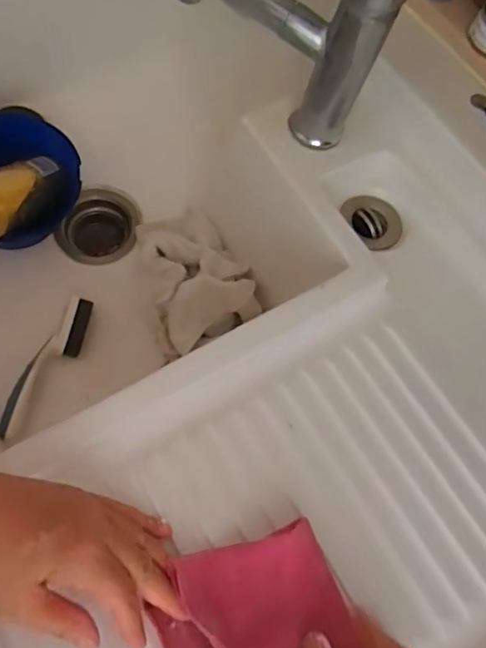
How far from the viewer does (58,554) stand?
31.6cm

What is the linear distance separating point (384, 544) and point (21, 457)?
0.890ft

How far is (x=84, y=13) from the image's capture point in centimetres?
65.6

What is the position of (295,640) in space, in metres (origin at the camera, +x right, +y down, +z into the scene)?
(0.030, 0.194, 0.383)

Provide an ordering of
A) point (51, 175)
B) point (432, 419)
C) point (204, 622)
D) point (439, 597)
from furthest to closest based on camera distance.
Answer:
point (51, 175), point (432, 419), point (439, 597), point (204, 622)

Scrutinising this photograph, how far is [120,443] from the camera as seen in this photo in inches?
16.60

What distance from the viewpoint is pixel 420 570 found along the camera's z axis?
0.448m

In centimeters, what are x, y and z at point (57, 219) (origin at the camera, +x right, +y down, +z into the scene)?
(-21.5, -12.2, 64.2)

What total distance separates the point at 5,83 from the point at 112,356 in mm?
397

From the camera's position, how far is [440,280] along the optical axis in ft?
1.795

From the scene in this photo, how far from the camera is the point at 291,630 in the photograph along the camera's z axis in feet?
1.262

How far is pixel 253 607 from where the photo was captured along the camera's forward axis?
0.386 metres

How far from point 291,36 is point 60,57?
1.280ft

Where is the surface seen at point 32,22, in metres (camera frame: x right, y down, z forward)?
(-0.256, -0.369, 0.647)

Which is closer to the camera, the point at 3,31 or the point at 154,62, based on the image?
the point at 3,31

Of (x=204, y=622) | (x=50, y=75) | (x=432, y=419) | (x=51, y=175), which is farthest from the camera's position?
(x=50, y=75)

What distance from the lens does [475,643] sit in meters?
0.423

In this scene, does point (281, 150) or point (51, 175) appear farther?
point (51, 175)

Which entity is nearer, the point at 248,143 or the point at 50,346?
the point at 50,346

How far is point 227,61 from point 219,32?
1.78 inches

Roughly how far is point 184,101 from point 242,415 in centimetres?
52.2

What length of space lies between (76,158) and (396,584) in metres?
0.522

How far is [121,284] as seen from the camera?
67.5cm
